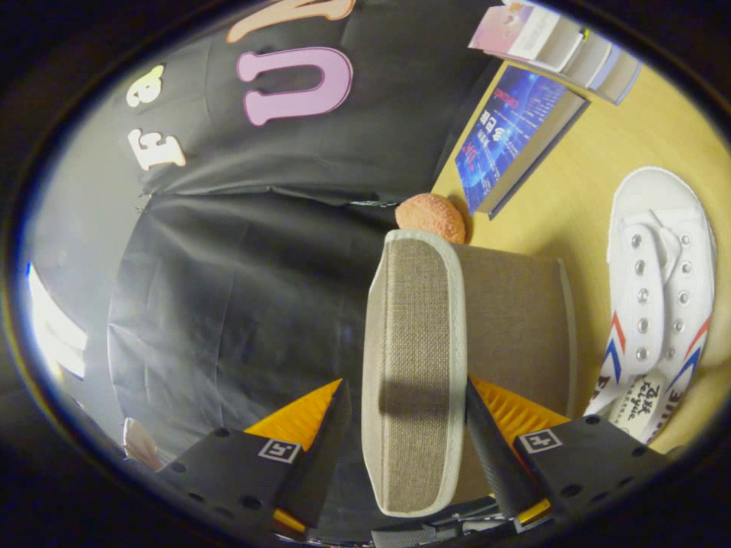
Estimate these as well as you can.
> i need the depth for the spot at pixel (445,209)
I need it in cm. Reply in plain English.
The spot at pixel (445,209) appears at a camera distance of 38.1 centimeters.
> Point to the blue-covered book, then give the depth in cm.
(512,137), 20.6 centimeters
